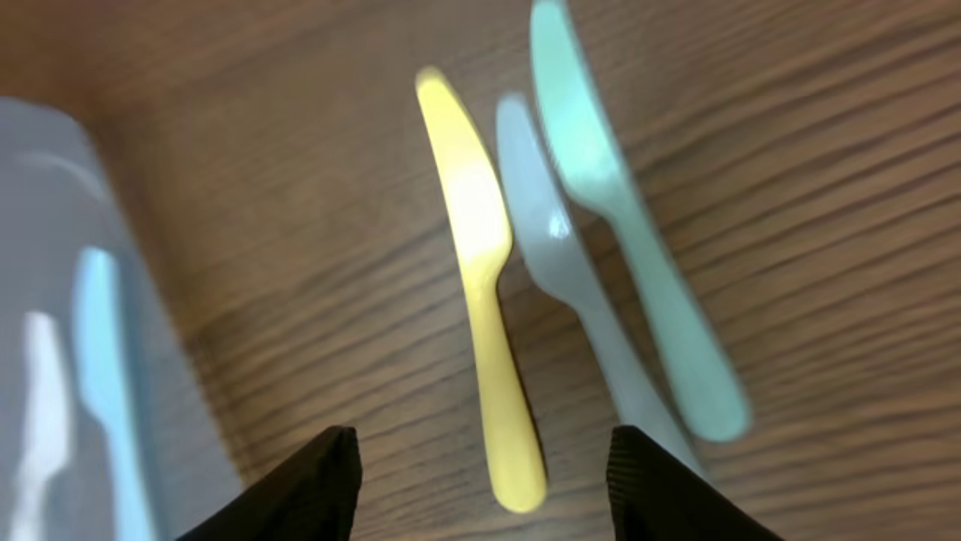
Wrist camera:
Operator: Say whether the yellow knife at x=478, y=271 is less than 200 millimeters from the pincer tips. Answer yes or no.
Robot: Yes
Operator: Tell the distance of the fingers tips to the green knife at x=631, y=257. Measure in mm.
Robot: About 111 millimeters
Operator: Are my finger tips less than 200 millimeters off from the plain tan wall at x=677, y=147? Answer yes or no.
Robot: Not visible
